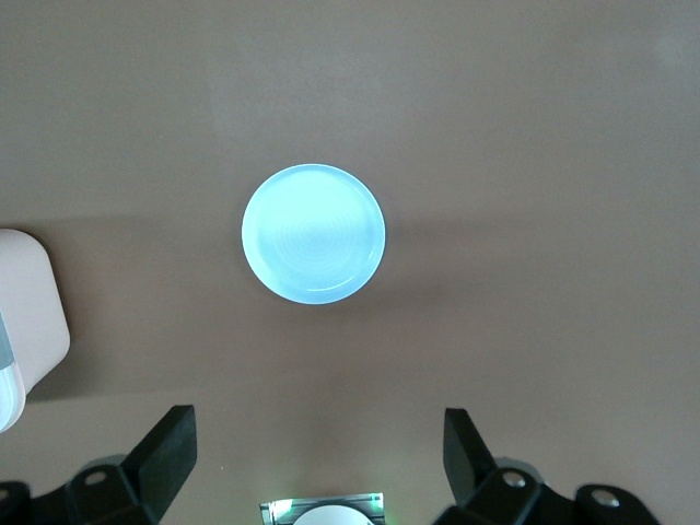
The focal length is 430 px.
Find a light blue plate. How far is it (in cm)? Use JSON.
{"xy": [312, 232], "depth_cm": 55.7}
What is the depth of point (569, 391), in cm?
63.7
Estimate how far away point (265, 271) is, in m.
0.564
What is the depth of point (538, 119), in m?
0.534
